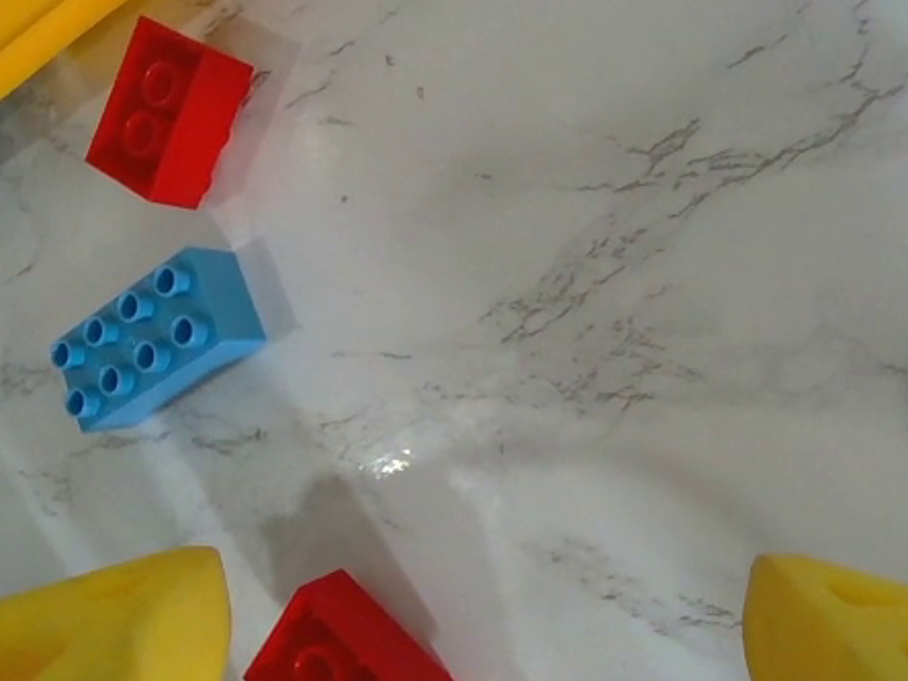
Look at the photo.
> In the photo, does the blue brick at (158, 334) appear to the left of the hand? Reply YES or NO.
YES
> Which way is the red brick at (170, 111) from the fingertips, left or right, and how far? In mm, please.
95 millimeters left
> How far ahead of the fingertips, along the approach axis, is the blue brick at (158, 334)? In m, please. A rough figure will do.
0.13 meters
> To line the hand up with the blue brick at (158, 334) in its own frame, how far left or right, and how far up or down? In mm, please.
96 millimeters left / 39 millimeters down
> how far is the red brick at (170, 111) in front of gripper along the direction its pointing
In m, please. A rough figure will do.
0.17 meters
